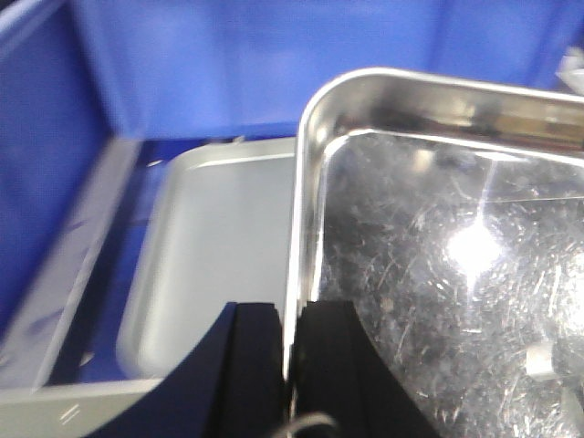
Which sits closer to the camera, pixel 566,203 or pixel 247,192, in this frame?
Pixel 566,203

From this vantage point, how far off is pixel 422,296? (Unit: cm)
Approx. 17.4 centimetres

How far off is pixel 247,192 from pixel 92,240? (Unit: cm)
Approx. 13.6 centimetres

Please tell me the depth of pixel 92,240 as seen from the camera. (Unit: cm)
Approx. 35.0 centimetres

How far is pixel 338,388 from where the picture was taken? (Unit: cm)
Approx. 7.7 centimetres

Give me the range from the camera to pixel 439,416. (Unit: cm)
Approx. 15.6 centimetres

Is pixel 565,267 out past 44 centimetres from the camera?
No

